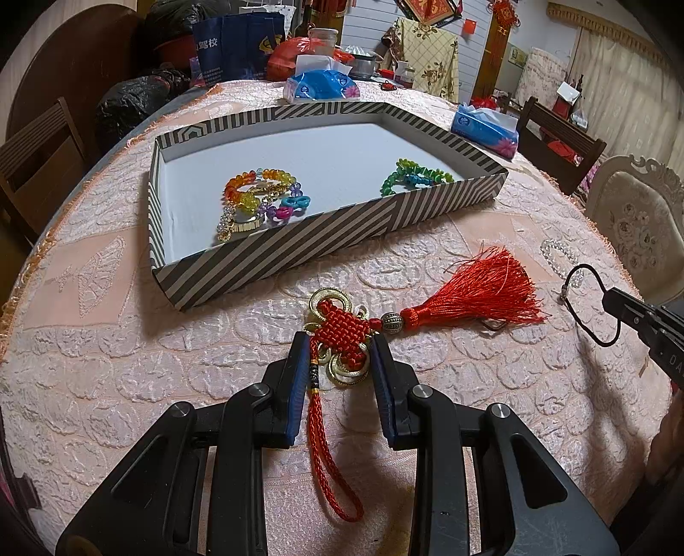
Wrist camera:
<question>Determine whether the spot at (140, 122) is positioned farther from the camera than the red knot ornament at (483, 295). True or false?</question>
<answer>true</answer>
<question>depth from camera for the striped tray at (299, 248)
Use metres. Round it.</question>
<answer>0.15 metres</answer>
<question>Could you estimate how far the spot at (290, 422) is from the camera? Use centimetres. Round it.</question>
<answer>7 centimetres</answer>
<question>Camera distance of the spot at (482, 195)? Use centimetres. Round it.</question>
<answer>23 centimetres</answer>
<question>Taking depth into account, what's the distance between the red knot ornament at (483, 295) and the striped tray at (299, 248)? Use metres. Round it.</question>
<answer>0.12 metres</answer>
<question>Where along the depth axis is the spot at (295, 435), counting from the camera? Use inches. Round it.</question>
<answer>3 inches</answer>
